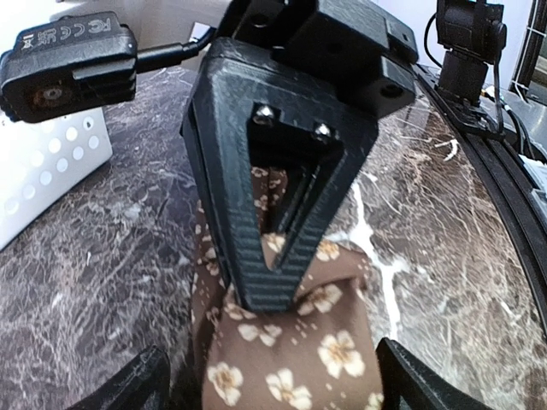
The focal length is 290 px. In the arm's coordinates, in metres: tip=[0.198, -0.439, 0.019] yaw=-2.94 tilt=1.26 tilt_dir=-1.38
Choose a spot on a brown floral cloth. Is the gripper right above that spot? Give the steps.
Brown floral cloth: pixel (306, 358)
Where the gripper would land: (273, 361)
Gap right in the picture ~ 0.008 m
Gap up in the picture ~ -0.008 m
Picture right, in the arm's axes = (cos(yaw), sin(yaw)) = (cos(-2.94), sin(-2.94)) = (-0.980, -0.200)
Picture up, in the arm's axes = (-sin(yaw), cos(yaw)) = (0.200, -0.980)
Move = gap right * picture right + gap up * picture up = 0.008 * (-0.980, -0.200) + (-0.008) * (0.200, -0.980) = (-0.009, 0.006) m
Target = tip + move = (0.198, -0.439) + (-0.009, 0.006) = (0.189, -0.433) m
Distance to move = sqrt((-0.009)**2 + 0.006**2) = 0.011 m
Lined up (within 0.02 m)? 0.011 < 0.02, so yes
